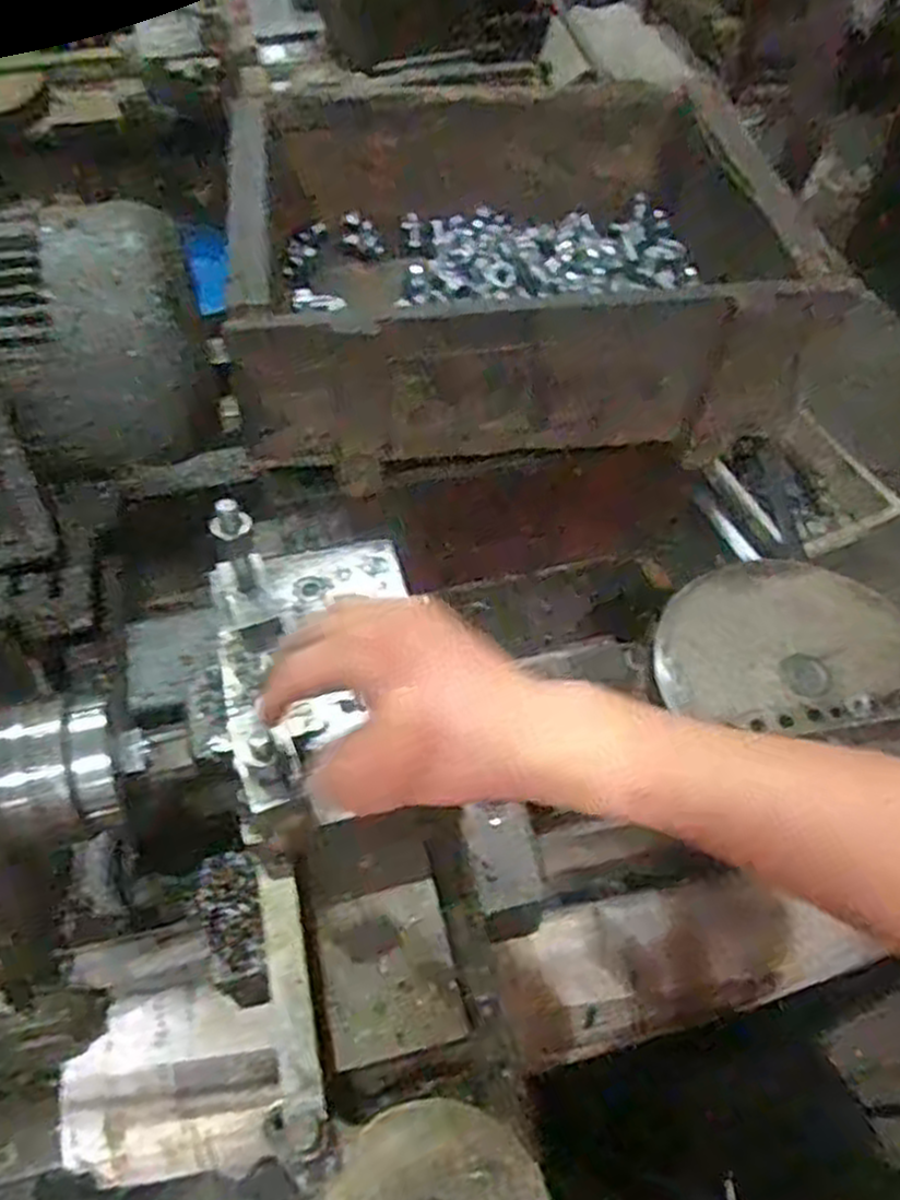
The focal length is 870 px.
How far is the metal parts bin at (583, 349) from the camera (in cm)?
66.1
